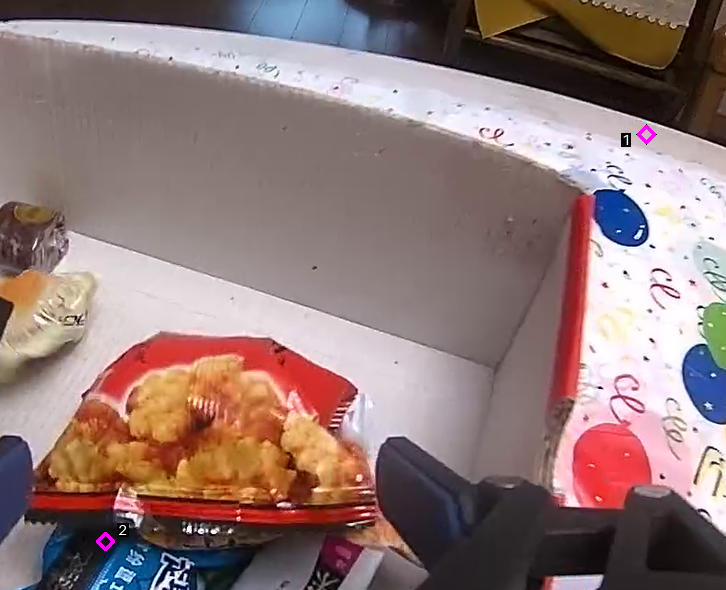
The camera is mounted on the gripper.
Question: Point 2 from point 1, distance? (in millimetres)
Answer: 460

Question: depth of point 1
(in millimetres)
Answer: 483

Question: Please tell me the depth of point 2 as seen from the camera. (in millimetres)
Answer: 193

